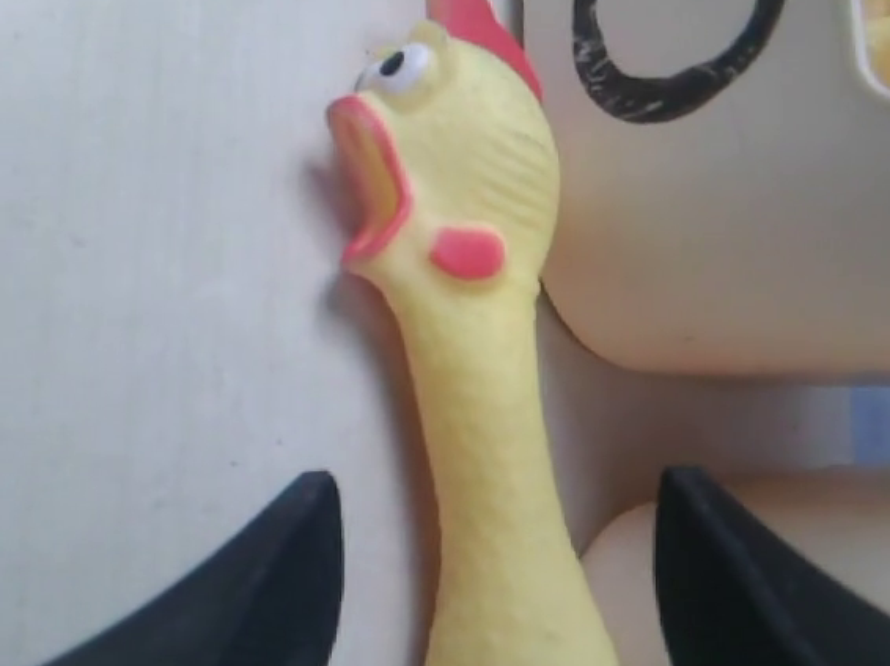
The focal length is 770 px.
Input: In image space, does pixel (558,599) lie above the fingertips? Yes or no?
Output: no
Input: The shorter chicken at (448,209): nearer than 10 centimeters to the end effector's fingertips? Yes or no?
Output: yes
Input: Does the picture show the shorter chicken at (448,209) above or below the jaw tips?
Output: above
